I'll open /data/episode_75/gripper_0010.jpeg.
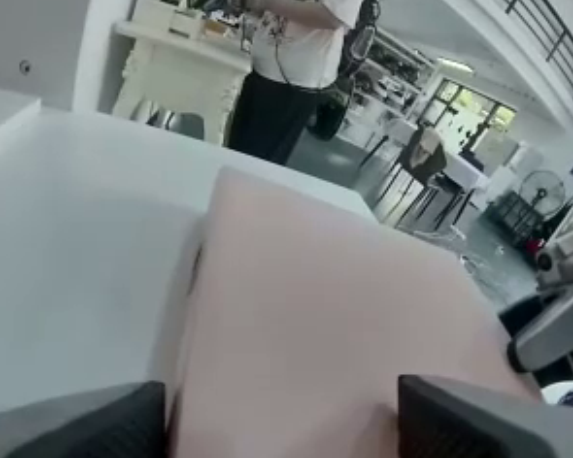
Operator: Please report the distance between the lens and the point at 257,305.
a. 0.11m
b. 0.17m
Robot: a.
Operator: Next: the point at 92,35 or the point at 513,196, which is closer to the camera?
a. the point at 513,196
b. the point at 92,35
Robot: b.
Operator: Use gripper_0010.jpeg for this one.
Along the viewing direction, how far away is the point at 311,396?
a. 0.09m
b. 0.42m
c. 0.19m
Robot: a.
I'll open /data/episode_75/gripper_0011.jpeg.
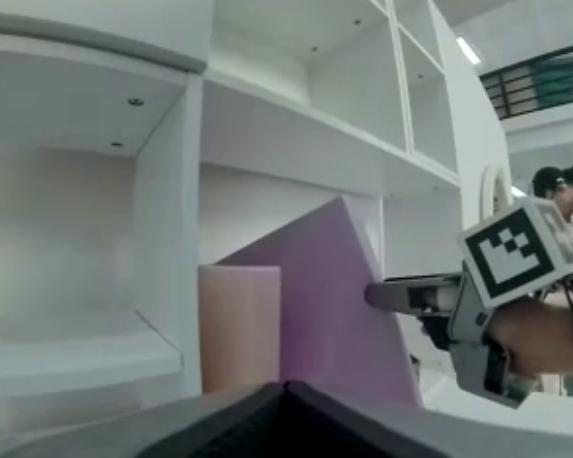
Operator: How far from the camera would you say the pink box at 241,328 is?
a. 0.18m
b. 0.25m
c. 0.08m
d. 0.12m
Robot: b.
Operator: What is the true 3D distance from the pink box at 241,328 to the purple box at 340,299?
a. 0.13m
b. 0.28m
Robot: a.
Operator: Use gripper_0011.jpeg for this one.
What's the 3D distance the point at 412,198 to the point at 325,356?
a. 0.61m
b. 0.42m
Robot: a.
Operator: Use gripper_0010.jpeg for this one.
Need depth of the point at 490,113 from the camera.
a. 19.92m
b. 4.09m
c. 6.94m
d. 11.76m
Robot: b.
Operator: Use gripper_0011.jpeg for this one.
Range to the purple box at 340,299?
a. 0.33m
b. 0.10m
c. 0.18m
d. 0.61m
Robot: a.
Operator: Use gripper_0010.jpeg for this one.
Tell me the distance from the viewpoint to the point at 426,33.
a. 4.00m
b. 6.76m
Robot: a.
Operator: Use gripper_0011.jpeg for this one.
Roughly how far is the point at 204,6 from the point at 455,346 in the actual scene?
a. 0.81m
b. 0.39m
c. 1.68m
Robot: b.
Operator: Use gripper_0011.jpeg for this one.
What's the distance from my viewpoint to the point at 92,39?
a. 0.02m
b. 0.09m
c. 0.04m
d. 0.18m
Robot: d.
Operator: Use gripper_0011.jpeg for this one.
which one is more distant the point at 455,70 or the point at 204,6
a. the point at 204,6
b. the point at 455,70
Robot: b.
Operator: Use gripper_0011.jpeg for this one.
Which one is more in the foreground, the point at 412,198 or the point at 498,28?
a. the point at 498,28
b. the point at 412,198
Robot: b.
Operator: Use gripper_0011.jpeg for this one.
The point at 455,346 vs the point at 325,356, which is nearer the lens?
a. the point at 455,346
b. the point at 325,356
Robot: a.
